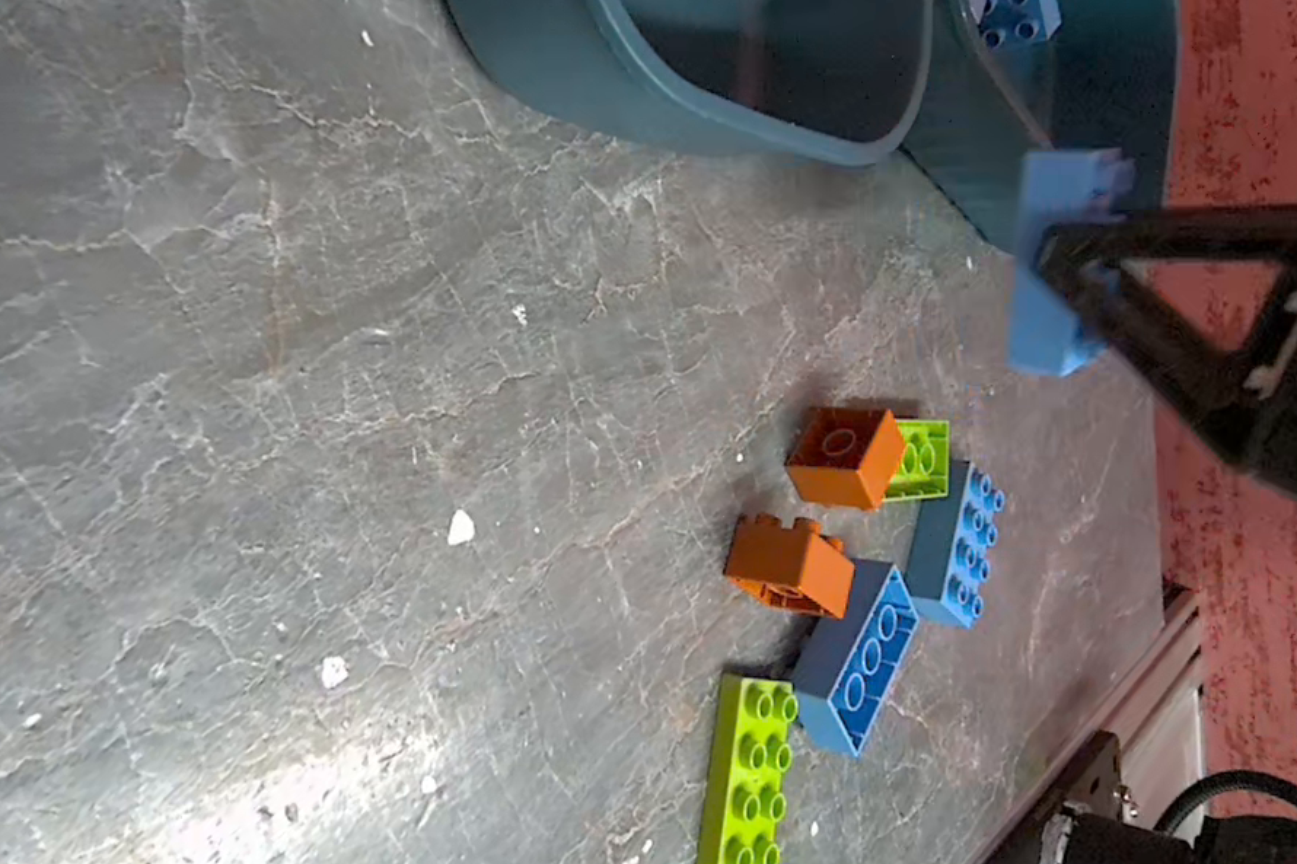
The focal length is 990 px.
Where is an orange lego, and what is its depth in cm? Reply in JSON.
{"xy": [794, 568], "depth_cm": 33.5}
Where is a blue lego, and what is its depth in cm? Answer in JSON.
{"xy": [853, 654], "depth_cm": 36.6}
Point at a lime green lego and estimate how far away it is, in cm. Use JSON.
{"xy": [757, 708], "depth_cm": 34.3}
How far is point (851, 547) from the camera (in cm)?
41.1
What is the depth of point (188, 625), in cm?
21.7
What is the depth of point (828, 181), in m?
0.397
